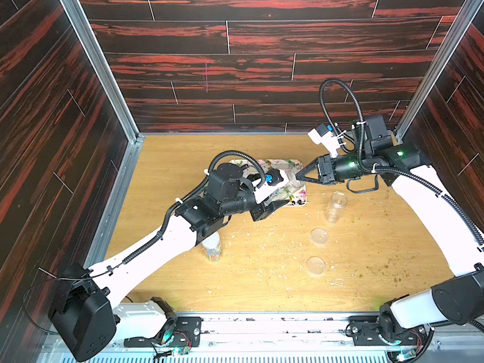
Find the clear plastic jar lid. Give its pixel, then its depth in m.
(319, 237), 0.924 m
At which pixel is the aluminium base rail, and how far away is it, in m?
(242, 337), 0.750 m
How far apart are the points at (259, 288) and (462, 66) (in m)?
0.945
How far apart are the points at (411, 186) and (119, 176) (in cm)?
105.4
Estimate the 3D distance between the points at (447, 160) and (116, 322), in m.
1.051
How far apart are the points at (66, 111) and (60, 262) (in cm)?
44.0
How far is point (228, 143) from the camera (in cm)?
120.8
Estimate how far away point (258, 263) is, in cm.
87.1
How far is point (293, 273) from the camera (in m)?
0.852
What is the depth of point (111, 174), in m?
1.091
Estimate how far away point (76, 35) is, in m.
0.876
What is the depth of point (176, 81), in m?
1.029
